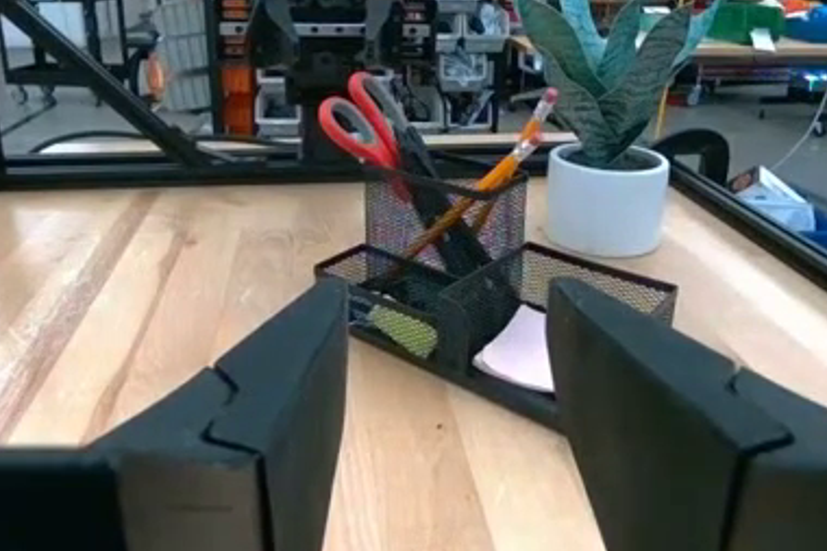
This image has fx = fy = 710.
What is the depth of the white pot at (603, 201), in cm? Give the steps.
Actual size ≈ 9.2 cm
Edges: (546, 198), (661, 203)
Size in the image = sqrt((661 - 546)^2 + (203 - 198)^2) = 115 px
Distance from the camera = focal length * actual size / size in the image = 710 * 9.2 / 115 = 56.8 cm
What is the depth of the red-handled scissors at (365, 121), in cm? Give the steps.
Actual size ≈ 5.7 cm
Edges: (345, 99), (397, 158)
Size in the image = sqrt((397 - 345)^2 + (158 - 99)^2) = 79 px
Distance from the camera = focal length * actual size / size in the image = 710 * 5.7 / 79 = 51.2 cm
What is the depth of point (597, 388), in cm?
8.6
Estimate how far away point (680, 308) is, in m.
0.50
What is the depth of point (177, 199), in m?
0.71
